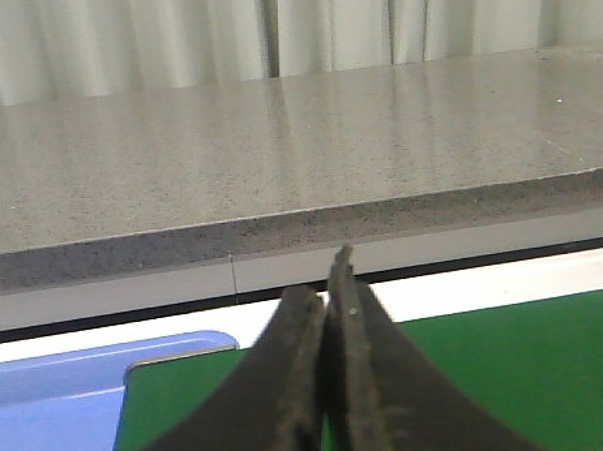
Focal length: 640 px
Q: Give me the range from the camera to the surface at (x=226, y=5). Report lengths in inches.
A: About 44.9 inches.
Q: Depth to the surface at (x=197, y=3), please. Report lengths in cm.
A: About 113.6 centimeters.
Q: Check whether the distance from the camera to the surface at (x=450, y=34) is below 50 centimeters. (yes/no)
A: No.
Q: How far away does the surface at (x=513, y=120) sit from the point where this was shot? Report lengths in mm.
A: About 811 millimeters.
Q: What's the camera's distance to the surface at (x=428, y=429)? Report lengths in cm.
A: About 7.2 centimeters.
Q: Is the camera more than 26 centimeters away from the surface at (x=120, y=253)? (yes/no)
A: Yes.
